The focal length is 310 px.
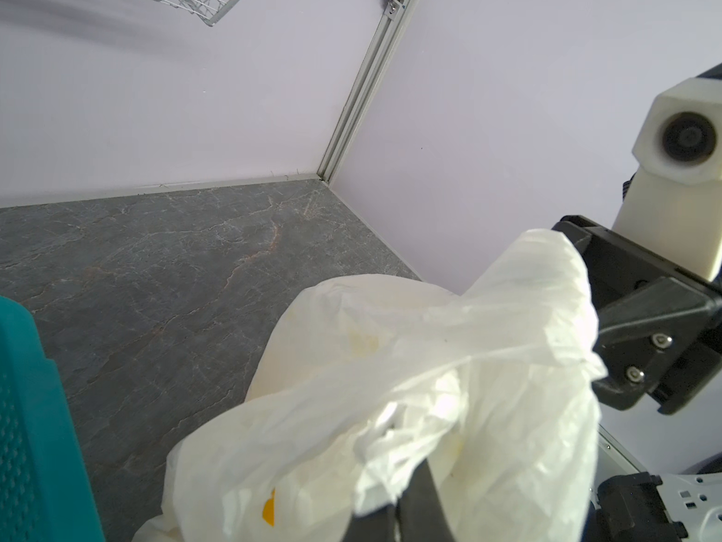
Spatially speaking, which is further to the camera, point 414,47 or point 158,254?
point 414,47

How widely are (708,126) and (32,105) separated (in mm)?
558

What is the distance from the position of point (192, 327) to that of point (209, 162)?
1.023 ft

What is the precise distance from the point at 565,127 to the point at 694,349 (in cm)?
53.5

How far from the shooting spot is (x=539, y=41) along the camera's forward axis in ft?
1.710

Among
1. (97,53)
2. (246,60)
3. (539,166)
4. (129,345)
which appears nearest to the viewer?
(129,345)

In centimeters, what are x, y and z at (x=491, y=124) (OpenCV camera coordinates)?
(26.0, -27.1, 59.7)

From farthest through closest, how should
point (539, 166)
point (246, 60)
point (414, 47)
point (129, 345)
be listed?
1. point (414, 47)
2. point (539, 166)
3. point (246, 60)
4. point (129, 345)

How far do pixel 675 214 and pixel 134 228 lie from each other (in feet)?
1.771

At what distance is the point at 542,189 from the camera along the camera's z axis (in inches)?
22.74

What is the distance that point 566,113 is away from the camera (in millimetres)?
527

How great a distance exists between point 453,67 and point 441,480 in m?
0.700

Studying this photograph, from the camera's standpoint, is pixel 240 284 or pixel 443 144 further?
pixel 443 144

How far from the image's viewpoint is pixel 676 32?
0.427m

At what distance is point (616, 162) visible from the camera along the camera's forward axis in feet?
1.660

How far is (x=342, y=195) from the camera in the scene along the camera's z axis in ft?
2.718

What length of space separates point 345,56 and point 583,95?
451 millimetres

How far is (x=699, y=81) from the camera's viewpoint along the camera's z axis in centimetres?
11.2

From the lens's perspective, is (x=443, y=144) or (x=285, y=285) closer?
(x=285, y=285)

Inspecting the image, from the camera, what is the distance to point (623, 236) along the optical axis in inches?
6.51

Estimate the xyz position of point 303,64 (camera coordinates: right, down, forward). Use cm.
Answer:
(-10.0, -35.0, 57.8)

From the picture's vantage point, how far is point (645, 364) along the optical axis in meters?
0.141

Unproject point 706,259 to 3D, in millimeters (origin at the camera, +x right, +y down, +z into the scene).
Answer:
(164, -5, 133)
